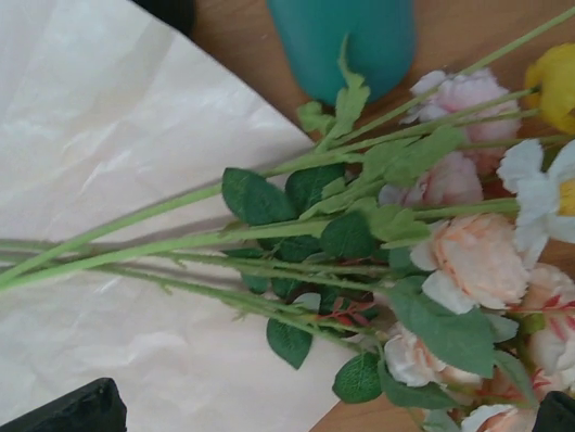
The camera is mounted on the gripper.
Question: Shifting my gaze from the yellow blossom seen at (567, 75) to the green leaf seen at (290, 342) in this shot, do my eyes move right or left?
A) left
B) right
Answer: A) left

Question: Would a gripper entering from the left border of the photo reach the yellow blossom sooner than one entering from the right border?
A) yes
B) no
Answer: B) no

